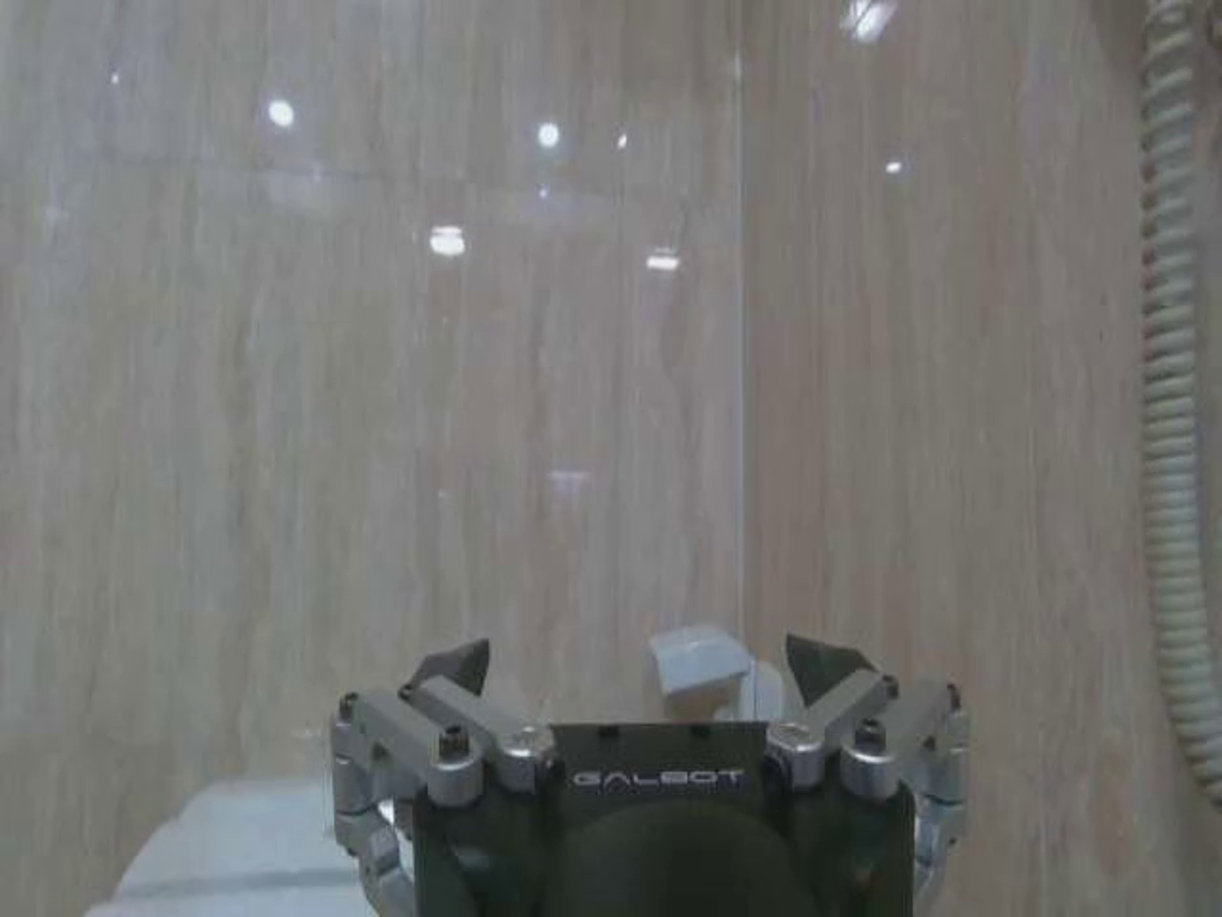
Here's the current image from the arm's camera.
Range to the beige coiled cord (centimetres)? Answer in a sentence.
Looking through the camera, the beige coiled cord is about 24.8 cm away.
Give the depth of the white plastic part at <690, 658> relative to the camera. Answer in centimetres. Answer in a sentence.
The white plastic part at <690, 658> has a depth from the camera of 75.4 cm.
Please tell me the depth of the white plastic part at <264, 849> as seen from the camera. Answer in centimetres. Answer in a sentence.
The white plastic part at <264, 849> lies at roughly 57.3 cm from the camera.
